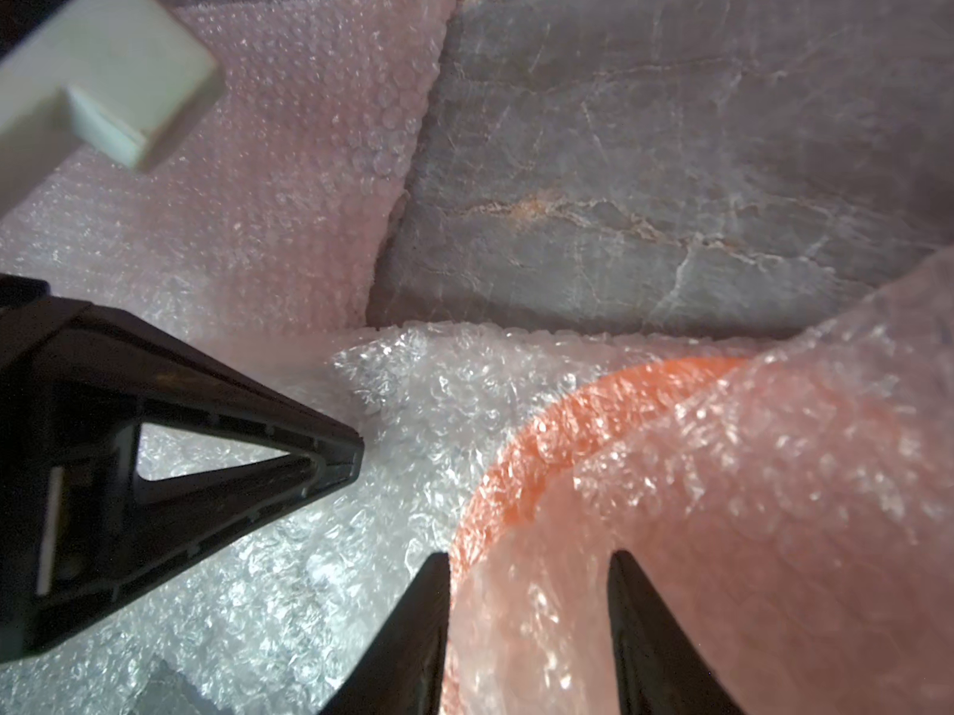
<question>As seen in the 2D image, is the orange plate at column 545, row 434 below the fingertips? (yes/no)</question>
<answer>No.</answer>
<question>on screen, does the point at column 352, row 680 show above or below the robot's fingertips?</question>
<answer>Below.</answer>
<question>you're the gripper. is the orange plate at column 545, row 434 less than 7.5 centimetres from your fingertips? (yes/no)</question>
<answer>Yes.</answer>
